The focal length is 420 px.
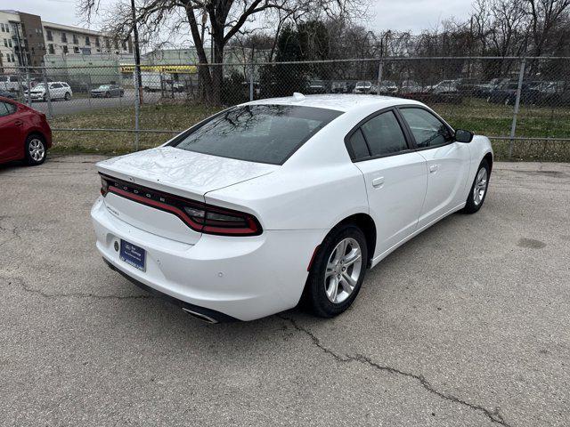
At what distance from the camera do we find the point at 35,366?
8.32ft

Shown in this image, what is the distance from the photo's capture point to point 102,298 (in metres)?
3.34

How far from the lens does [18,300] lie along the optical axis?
130 inches

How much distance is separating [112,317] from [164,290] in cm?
82

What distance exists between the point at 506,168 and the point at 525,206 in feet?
9.27

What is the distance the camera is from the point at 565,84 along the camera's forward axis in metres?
9.52

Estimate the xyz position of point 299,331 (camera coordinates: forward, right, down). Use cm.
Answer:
(293, 10, 82)

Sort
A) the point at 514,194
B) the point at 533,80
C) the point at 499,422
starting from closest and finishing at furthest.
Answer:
1. the point at 499,422
2. the point at 514,194
3. the point at 533,80

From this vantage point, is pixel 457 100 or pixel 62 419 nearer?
pixel 62 419

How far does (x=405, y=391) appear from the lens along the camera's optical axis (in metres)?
2.37

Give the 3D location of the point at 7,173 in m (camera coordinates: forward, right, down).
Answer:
(7.62, -5.04, -0.72)

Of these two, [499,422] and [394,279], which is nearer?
[499,422]

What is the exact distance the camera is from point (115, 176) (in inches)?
113

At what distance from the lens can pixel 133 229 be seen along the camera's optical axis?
2.77 meters

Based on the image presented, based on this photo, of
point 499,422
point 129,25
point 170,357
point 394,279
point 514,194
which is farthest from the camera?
point 129,25

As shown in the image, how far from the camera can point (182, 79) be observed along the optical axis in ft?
43.6

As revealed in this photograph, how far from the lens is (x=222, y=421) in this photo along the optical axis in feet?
7.09

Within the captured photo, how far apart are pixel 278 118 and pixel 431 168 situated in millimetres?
1569

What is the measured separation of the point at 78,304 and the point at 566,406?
3278 mm

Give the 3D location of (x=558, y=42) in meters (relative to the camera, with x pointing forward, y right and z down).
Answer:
(25.47, 16.63, -10.41)

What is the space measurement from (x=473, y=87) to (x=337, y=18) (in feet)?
33.9

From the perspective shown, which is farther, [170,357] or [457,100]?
[457,100]

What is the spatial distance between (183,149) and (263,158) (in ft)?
2.57
